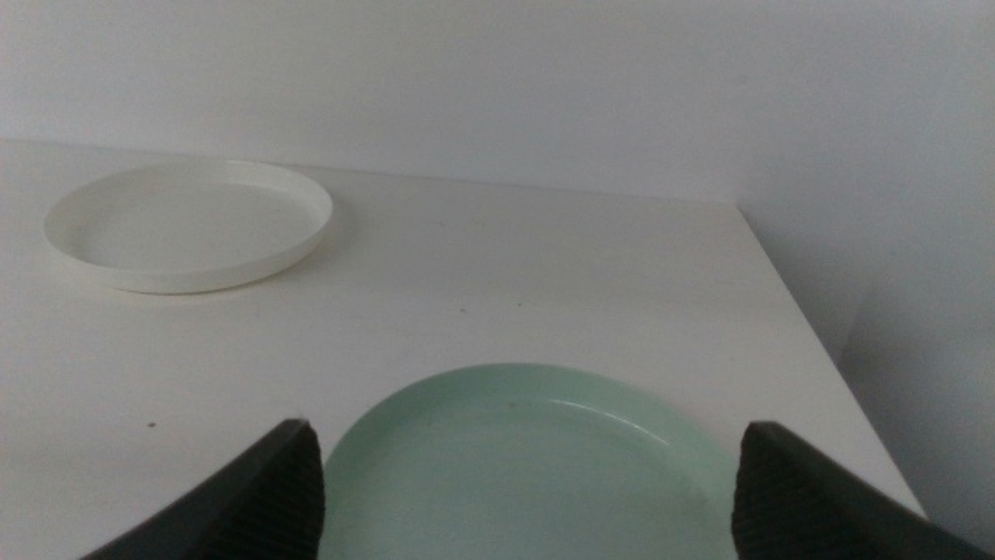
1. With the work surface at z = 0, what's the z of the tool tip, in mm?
155
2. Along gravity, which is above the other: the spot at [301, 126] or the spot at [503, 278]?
spot at [301, 126]
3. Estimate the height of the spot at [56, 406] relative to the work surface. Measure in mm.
0
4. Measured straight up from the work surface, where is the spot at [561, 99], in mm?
86
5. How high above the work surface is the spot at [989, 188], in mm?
70
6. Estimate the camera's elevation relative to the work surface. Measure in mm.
241
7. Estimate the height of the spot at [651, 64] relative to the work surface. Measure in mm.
121
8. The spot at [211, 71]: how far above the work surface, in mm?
82
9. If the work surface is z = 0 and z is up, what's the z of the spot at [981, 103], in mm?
123
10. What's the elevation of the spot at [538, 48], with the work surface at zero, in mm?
126
